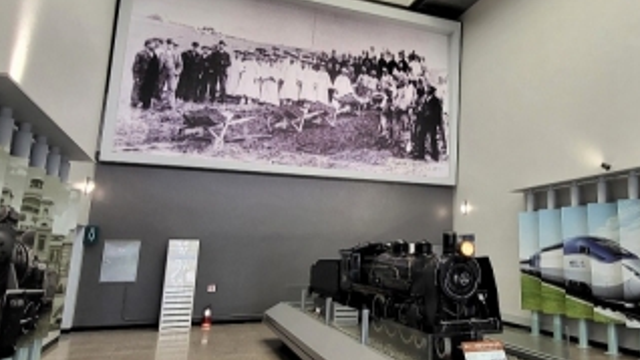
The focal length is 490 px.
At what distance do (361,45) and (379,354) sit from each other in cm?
950

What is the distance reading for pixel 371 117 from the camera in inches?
487

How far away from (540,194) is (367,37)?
6188 mm

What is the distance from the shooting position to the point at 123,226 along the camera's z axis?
11207 millimetres

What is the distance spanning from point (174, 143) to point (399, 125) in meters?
5.25

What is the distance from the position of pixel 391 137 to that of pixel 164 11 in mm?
5954

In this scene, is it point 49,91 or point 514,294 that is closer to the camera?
point 49,91

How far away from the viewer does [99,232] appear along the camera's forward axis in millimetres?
11114

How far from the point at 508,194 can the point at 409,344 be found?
683 cm

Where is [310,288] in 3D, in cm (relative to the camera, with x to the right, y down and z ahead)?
(-3, 167, 817)

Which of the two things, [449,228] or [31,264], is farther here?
[449,228]

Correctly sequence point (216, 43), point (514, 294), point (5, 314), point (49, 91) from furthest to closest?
point (216, 43) > point (514, 294) > point (49, 91) > point (5, 314)

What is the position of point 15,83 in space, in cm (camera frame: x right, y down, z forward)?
(-214, -74, 410)

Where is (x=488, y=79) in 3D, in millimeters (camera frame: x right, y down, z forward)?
(4158, -2472, 11231)

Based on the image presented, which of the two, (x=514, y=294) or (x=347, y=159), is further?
(x=347, y=159)

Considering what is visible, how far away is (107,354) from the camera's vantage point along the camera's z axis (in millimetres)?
8160

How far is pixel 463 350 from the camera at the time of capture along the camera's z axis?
144 inches

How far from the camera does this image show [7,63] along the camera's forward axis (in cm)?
479

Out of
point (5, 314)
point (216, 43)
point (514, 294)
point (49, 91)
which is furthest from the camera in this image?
point (216, 43)

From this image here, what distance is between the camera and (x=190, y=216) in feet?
37.7

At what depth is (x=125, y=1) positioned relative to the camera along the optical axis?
11234mm

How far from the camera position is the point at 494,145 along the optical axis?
35.3 feet

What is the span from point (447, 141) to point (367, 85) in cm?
260
